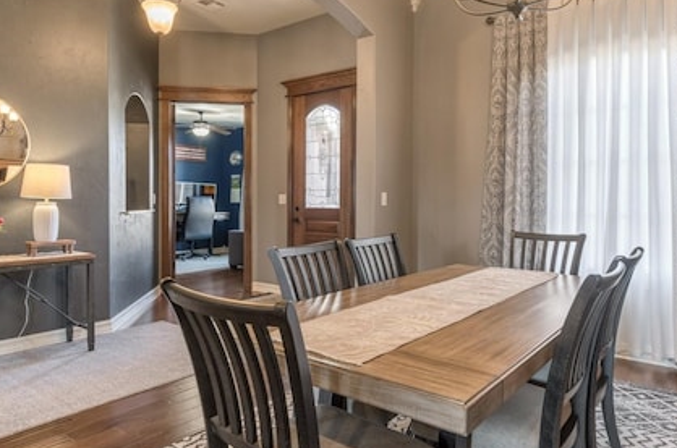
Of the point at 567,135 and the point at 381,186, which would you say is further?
the point at 381,186

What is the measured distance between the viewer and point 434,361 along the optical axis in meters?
1.29

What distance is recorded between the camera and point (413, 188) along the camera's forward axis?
4.35 meters

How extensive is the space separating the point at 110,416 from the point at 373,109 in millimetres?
2756

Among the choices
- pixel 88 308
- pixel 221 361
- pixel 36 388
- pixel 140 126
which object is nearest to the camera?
pixel 221 361

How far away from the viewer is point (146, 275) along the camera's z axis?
17.1ft

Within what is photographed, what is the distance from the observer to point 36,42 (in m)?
3.64

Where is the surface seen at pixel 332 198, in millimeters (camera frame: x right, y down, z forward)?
(-46, -282, 5018)

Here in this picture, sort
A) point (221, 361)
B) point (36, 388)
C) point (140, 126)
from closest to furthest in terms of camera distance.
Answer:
point (221, 361) < point (36, 388) < point (140, 126)

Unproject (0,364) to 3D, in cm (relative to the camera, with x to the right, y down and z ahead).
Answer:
(-223, 92, 337)

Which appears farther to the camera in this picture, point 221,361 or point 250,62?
point 250,62

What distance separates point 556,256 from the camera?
2.82 metres

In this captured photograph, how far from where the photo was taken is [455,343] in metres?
1.44

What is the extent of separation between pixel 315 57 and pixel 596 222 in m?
3.25

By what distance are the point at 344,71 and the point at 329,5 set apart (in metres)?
1.26

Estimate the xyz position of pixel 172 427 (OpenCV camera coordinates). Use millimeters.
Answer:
(-812, 1000, 2491)

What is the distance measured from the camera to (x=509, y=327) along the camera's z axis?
1.60m

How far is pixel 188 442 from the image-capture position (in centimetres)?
233

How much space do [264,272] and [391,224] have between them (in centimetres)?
201

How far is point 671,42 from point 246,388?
3.31 m

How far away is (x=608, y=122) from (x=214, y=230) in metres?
7.64

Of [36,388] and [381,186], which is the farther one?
[381,186]

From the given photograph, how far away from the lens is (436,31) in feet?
13.4
